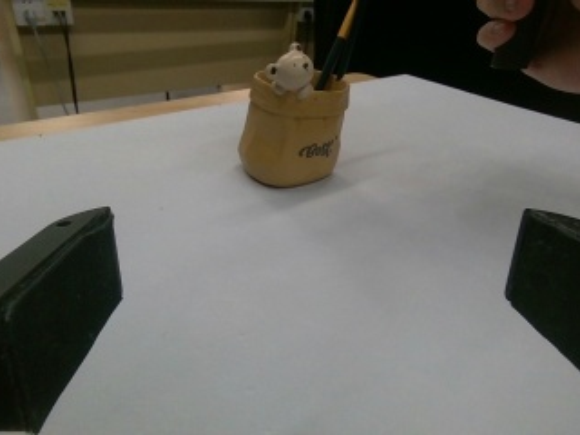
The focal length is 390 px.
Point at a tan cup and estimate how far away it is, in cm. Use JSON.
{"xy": [292, 133], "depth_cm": 29.1}
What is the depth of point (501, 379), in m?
0.18
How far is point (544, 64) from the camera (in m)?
0.26
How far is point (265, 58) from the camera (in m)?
1.88
